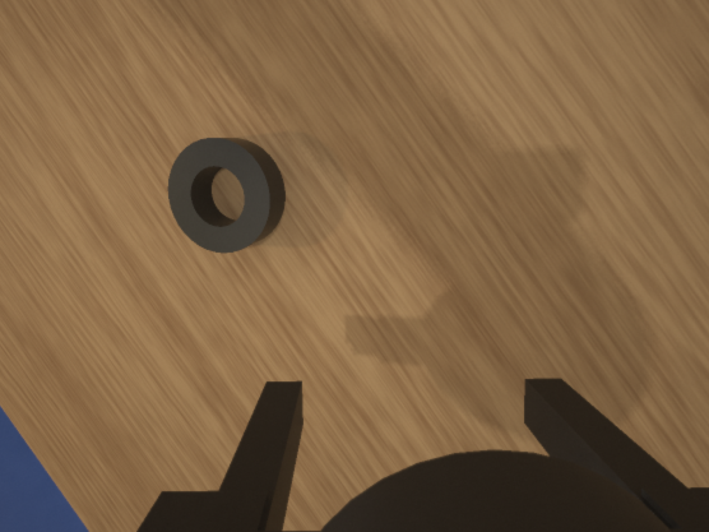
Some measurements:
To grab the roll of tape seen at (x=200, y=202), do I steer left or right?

Left

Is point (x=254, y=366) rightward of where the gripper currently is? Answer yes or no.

No

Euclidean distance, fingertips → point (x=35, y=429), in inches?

13.5 in

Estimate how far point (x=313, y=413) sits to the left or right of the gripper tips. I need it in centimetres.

4.3 cm to the left

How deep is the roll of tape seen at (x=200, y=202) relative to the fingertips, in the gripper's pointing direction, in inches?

3.5 in

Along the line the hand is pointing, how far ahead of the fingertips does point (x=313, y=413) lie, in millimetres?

102 mm

